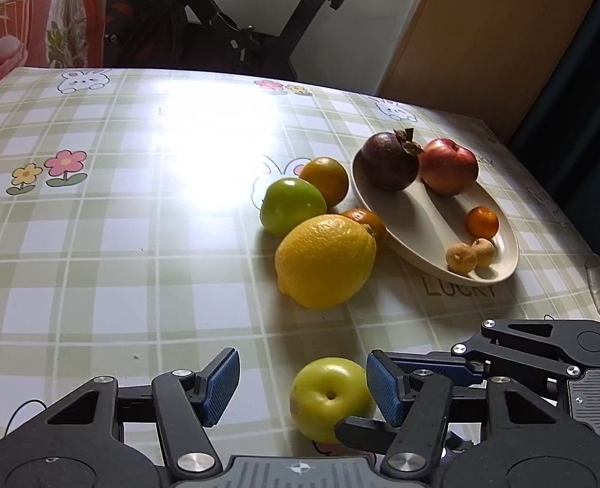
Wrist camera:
Estimate the distance from the camera to the point at (338, 6).
A: 378.4 centimetres
B: 84.5 centimetres
C: 178.8 centimetres
-> B: 84.5 centimetres
Quick check: how far is the point at (447, 392) from the point at (542, 78)?
A: 78.7 centimetres
B: 144.7 centimetres
-> A: 78.7 centimetres
What's the camera's distance to the point at (542, 78)?
A: 57.2 centimetres
B: 27.5 centimetres
C: 247.9 centimetres
D: 119.1 centimetres
-> A: 57.2 centimetres
